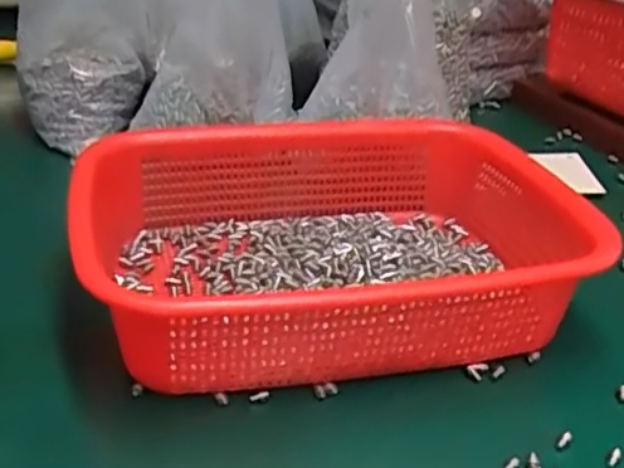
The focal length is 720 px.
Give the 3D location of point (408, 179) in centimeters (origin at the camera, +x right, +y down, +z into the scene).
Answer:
(7.0, -4.0, 53.4)

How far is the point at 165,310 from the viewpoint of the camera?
31.2cm

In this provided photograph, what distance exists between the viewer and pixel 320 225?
1.656 feet

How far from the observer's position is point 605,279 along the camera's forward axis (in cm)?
49.2

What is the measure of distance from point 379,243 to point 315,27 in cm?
38.8

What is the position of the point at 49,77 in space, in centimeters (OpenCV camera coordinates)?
(-22.6, -13.5, 61.5)

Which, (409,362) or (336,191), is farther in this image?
(336,191)

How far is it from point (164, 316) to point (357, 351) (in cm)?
10.3

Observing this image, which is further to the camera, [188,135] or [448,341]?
[188,135]

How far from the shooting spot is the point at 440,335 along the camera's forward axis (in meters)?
0.373

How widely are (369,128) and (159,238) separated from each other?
0.549 ft

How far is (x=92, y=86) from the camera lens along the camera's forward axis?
612 mm

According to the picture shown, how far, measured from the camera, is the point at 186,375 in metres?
0.350

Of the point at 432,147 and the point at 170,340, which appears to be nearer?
the point at 170,340

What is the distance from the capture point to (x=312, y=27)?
77.3cm

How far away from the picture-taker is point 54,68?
0.613m

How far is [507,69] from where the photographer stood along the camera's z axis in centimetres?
77.2

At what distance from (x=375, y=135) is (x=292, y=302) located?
0.224 metres

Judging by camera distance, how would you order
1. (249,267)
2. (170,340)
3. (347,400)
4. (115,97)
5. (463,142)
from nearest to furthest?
1. (170,340)
2. (347,400)
3. (249,267)
4. (463,142)
5. (115,97)

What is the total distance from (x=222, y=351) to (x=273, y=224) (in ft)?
0.589

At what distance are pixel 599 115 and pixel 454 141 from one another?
10.10 inches

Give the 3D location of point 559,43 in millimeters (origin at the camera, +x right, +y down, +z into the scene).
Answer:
(238, -184, 716)

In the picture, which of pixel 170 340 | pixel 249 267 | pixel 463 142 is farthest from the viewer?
pixel 463 142
